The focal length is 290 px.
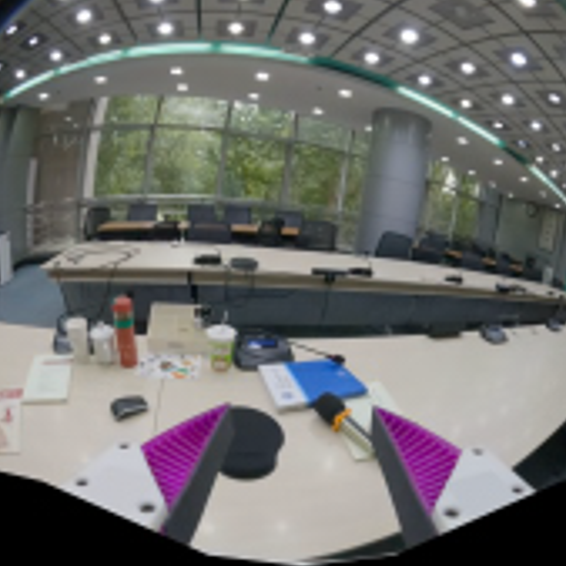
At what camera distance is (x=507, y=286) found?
9.452 ft

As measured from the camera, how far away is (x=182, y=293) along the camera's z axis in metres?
2.203

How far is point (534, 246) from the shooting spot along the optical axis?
22.821 ft

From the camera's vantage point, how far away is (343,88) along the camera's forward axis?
3.515m

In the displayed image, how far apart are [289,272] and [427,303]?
1.675 metres

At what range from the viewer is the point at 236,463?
0.547m

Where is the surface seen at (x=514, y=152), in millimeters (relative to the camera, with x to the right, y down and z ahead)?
(4651, -2817, 4098)

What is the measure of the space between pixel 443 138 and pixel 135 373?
6.067 metres

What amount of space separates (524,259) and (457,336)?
9.289 m

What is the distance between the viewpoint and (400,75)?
293.6cm

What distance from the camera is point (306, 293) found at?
8.145ft

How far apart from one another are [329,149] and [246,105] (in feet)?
6.462

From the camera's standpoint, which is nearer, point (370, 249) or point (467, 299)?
point (467, 299)

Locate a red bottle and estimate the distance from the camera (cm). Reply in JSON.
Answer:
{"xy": [125, 333], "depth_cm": 79.8}

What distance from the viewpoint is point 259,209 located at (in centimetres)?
574.0

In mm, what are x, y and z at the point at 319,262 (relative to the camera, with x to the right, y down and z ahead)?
(321, -179, 2560)

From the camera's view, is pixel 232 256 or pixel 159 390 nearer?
pixel 159 390

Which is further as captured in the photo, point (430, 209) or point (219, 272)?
point (430, 209)
